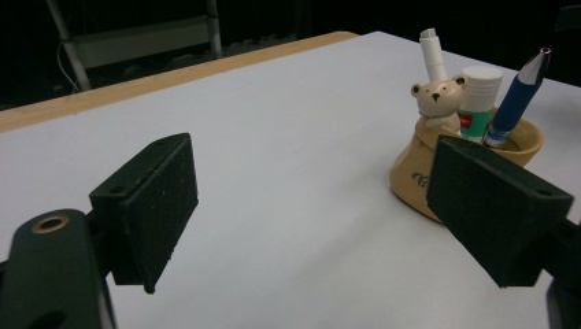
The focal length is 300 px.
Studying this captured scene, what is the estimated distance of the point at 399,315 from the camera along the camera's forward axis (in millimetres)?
176

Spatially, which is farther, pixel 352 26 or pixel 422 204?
pixel 352 26

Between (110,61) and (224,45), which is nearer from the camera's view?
(110,61)

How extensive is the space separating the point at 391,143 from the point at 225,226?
0.650 ft

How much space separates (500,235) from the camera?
0.252ft

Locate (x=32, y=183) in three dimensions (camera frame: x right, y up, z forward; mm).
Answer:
(-219, -16, 251)

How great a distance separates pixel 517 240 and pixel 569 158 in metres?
0.336

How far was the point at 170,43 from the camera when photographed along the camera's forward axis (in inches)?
65.36

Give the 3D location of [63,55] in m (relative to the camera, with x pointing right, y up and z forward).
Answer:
(-1.129, 0.544, 1.470)

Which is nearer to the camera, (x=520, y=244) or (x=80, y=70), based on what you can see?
(x=520, y=244)

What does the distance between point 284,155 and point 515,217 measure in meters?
0.234

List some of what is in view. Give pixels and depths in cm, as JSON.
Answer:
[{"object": "white stick", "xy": [433, 55], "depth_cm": 21.8}, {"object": "tan holder", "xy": [418, 170], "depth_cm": 22.4}, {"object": "blue pen", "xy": [515, 96], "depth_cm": 14.8}]

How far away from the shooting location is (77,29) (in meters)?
1.612

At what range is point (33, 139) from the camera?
0.298m

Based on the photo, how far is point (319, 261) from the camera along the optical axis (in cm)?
20.5

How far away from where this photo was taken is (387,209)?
24.5cm

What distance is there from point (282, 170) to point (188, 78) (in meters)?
0.281

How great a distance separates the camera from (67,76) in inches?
58.80
